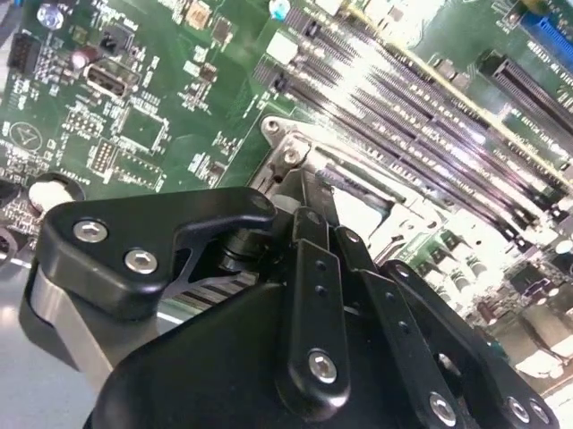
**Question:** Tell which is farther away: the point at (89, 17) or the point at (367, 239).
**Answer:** Looks like the point at (367, 239).

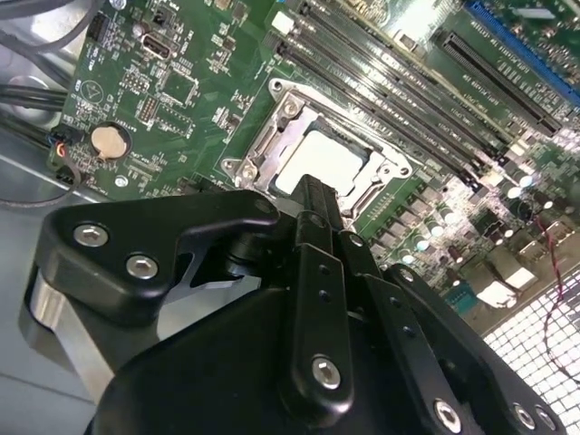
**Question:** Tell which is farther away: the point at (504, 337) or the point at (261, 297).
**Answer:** Looks like the point at (504, 337).

